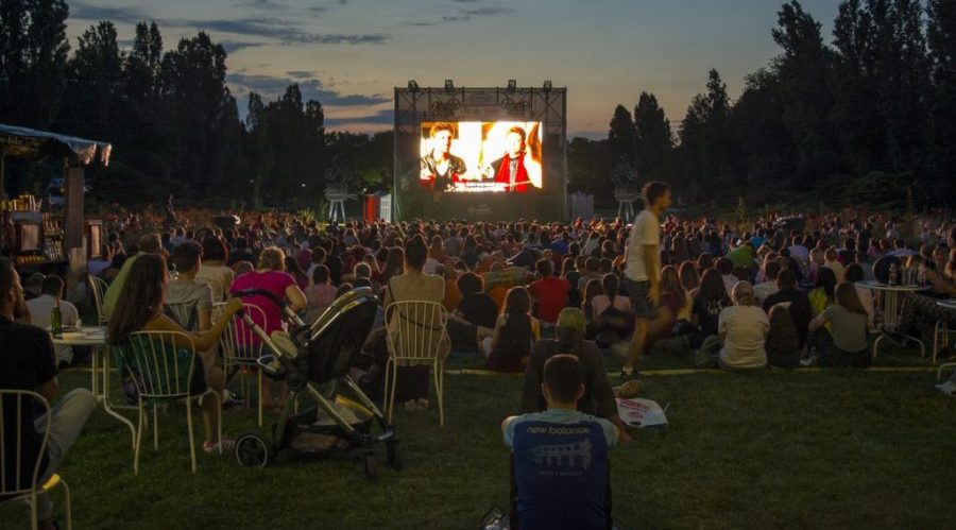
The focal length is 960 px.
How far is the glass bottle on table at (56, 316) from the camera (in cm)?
643.8
